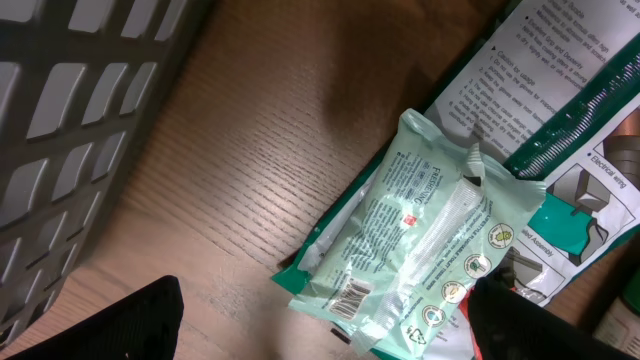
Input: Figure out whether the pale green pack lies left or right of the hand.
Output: right
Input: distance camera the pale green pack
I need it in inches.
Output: 6.2
